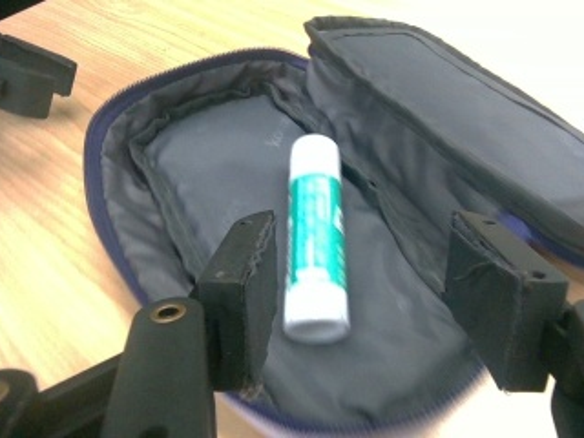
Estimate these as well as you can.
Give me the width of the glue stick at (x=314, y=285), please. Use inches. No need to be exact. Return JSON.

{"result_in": 1}

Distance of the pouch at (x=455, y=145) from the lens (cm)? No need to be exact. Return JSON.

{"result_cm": 17}

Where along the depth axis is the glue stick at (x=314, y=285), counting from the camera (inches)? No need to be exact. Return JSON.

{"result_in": 6}

